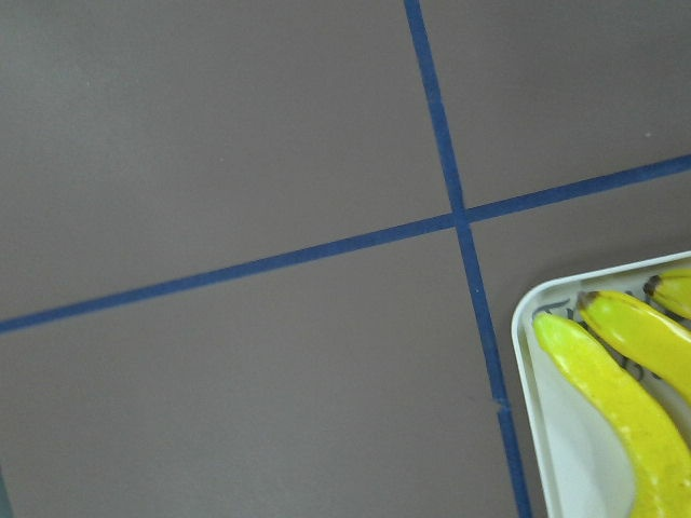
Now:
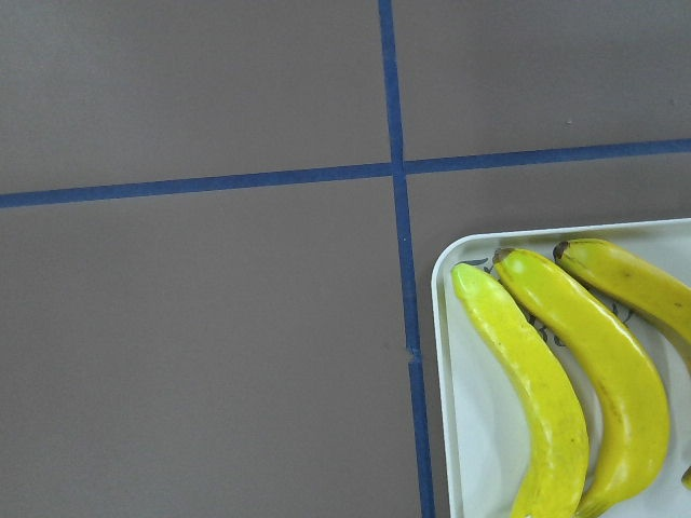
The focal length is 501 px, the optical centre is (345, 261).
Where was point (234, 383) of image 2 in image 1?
[328, 449]
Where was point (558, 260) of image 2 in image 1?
[650, 297]
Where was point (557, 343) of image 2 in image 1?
[654, 377]
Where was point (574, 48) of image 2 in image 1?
[646, 49]
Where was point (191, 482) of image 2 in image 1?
out of view
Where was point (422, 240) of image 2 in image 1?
[496, 288]
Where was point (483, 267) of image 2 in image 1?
[565, 309]
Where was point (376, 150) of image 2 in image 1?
[434, 202]
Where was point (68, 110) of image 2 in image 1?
[125, 211]
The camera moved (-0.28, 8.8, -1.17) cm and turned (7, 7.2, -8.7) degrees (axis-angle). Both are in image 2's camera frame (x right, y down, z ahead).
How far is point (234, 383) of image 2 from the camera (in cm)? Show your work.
In image 1: (328, 449)
Lens distortion: small
Corrected for the turn = (328, 449) rotated by (-7, -7.2, 8.7) degrees = (226, 516)
Disparity in y = 516 - 383 = 133 px
Pixels from centre = 516 - 261 = 255 px
Depth = (focal length * move down - pixels from centre * move ahead) / disparity = (501 * 8.8 - 255 * (-1.17)) / 133 = (4408.8 - (-298.35)) / 133 = 4707.15 / 133 = 35.4 cm
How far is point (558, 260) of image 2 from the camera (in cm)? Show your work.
In image 1: (650, 297)
Lens distortion: small
Corrected for the turn = (650, 297) rotated by (-7, -7.2, 8.7) degrees = (562, 394)
Disparity in y = 394 - 260 = 134 px
Pixels from centre = 394 - 261 = 133 px
Depth = (focal length * move down - pixels from centre * move ahead) / disparity = (501 * 8.8 - 133 * (-1.17)) / 134 = (4408.8 - (-155.61)) / 134 = 4564.41 / 134 = 34.1 cm
